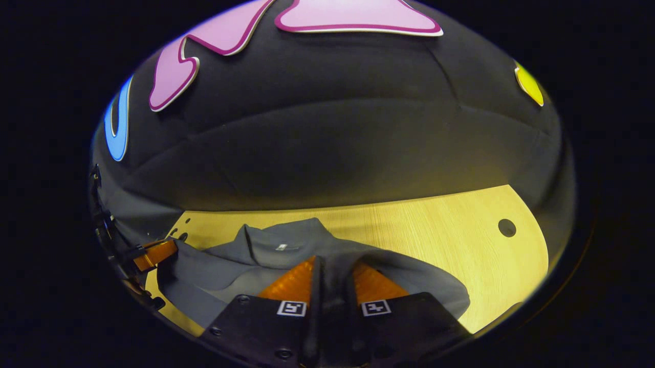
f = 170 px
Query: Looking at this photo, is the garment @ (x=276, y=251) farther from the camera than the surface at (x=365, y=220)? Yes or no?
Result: No.
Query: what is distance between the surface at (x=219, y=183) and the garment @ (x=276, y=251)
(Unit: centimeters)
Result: 18.1 cm.
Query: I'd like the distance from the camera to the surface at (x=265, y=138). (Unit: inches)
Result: 7.2 in.
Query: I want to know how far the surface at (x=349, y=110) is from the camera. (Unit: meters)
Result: 0.152 m.
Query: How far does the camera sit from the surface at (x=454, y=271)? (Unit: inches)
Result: 6.6 in.
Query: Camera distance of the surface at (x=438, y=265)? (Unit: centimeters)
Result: 18.9 cm.
